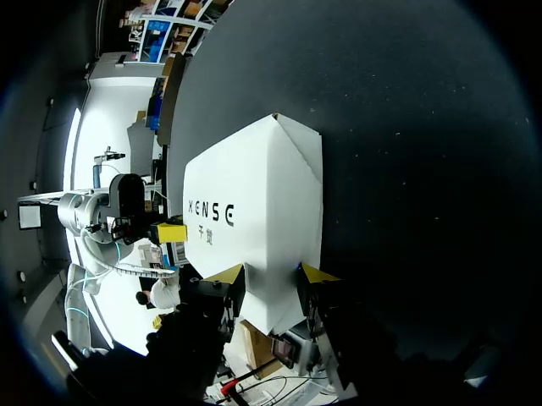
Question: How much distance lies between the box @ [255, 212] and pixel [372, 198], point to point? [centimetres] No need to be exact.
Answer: Roughly 7 centimetres

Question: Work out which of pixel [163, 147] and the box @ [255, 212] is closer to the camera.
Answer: The box @ [255, 212]

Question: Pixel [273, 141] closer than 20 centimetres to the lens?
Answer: Yes

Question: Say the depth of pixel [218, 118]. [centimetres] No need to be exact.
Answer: Roughly 24 centimetres

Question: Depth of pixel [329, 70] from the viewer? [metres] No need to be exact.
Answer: Roughly 0.10 metres

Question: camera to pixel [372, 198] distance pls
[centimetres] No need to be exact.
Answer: Roughly 9 centimetres

